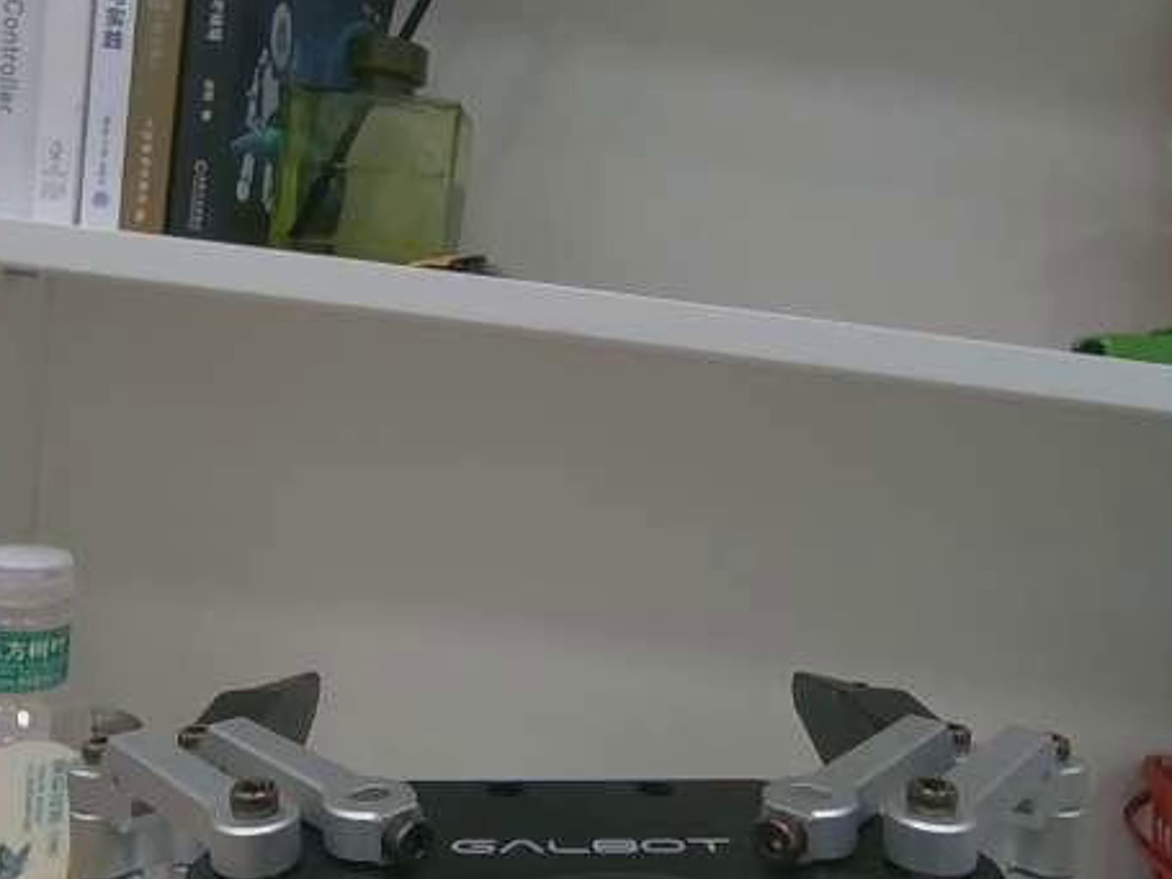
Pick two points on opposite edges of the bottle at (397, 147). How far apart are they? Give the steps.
Real span ~ 9.4 cm
Opposite edges: (279, 137), (466, 154)
Span in pixels = sqrt((466 - 279)**2 + (154 - 137)**2) = 188 px
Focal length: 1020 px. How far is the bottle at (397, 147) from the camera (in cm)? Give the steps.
Depth = focal length * real span / span in pixels = 1020 * 9.4 / 188 = 51.0 cm
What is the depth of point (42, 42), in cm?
44.2
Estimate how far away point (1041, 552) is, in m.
0.646
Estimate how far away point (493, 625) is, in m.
0.657
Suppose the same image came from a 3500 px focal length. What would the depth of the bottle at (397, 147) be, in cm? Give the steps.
Depth = focal length * real span / span in pixels = 3500 * 9.4 / 188 = 175.0 cm
